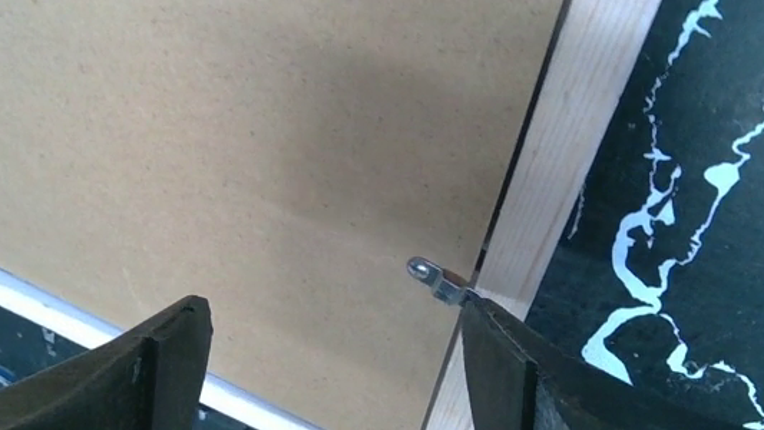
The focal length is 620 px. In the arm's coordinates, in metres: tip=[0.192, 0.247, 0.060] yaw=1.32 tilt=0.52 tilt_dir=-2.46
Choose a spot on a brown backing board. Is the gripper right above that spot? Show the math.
Brown backing board: at (175, 95)
Spot straight below the gripper: (387, 239)
Gap right in the image ≈ -0.066 m
Gap up in the image ≈ 0.034 m
Image right, in the arm's axes = (cos(yaw), sin(yaw)) = (cos(1.32), sin(1.32)) = (0.248, 0.969)
Image up, in the arm's axes = (-sin(yaw), cos(yaw)) = (-0.969, 0.248)
Move = gap right × image right + gap up × image up = -0.066 × (0.248, 0.969) + 0.034 × (-0.969, 0.248) = (-0.049, -0.056) m
Target = tip + move = (0.192, 0.247) + (-0.049, -0.056) = (0.143, 0.191) m
Length of the move = √((-0.049)² + (-0.056)²) = 0.074 m
Lined up (within 0.02 m)? 0.074 ≥ 0.02, so no
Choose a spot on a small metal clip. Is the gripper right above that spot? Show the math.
Small metal clip: at (450, 285)
Spot straight below the gripper: (387, 239)
Gap right in the image ≈ 0.019 m
Gap up in the image ≈ -0.010 m
Image right, in the arm's axes = (cos(yaw), sin(yaw)) = (cos(1.32), sin(1.32)) = (0.248, 0.969)
Image up, in the arm's axes = (-sin(yaw), cos(yaw)) = (-0.969, 0.248)
Move = gap right × image right + gap up × image up = 0.019 × (0.248, 0.969) + (-0.010) × (-0.969, 0.248) = (0.014, 0.016) m
Target = tip + move = (0.192, 0.247) + (0.014, 0.016) = (0.206, 0.263) m
Length of the move = √(0.014² + 0.016²) = 0.021 m
Lined up (within 0.02 m)? 0.021 ≥ 0.02, so no
